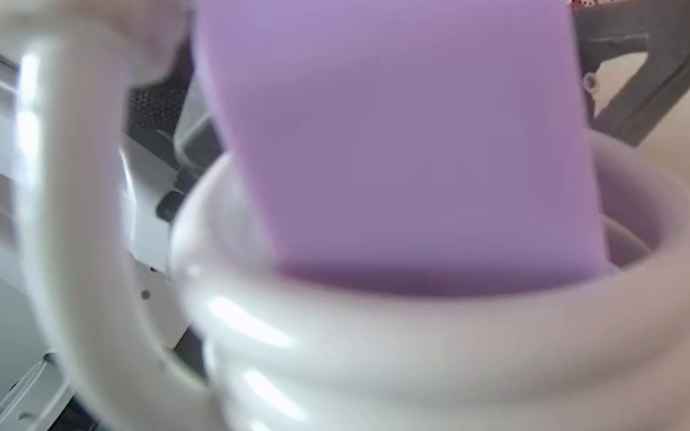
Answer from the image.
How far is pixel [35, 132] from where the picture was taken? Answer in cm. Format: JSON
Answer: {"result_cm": 6.7}
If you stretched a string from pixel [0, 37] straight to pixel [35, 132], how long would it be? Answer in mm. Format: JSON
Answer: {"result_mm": 9}
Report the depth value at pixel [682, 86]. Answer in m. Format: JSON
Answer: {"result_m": 0.101}
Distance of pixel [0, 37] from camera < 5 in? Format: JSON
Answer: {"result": true}
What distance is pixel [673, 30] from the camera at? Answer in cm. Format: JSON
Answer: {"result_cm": 10.4}
